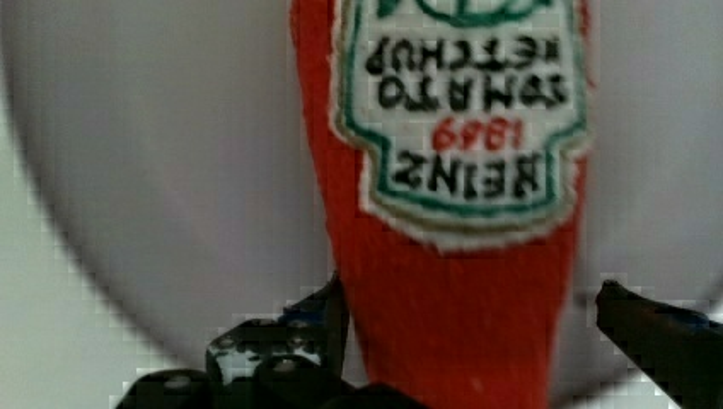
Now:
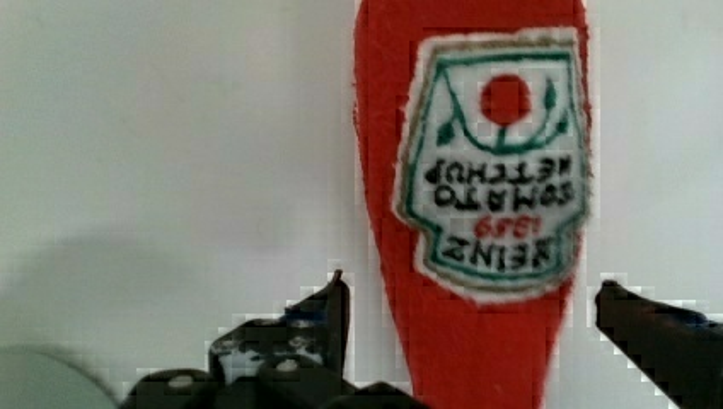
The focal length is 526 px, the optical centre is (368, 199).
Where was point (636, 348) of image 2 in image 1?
on the gripper
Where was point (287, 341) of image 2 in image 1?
on the gripper
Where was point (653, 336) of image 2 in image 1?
on the gripper
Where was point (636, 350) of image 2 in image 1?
on the gripper
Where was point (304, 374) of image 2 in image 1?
on the gripper
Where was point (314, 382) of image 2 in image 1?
on the gripper
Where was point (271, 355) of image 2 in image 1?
on the gripper
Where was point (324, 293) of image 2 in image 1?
on the gripper
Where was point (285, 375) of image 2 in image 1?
on the gripper
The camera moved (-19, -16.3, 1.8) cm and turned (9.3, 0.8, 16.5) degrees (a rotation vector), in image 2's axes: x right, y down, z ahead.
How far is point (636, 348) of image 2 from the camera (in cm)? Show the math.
In image 1: it moves with the camera, so can't triangulate
Depth ≈ 15.0 cm
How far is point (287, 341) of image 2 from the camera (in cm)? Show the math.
In image 1: it moves with the camera, so can't triangulate
Depth ≈ 11.5 cm
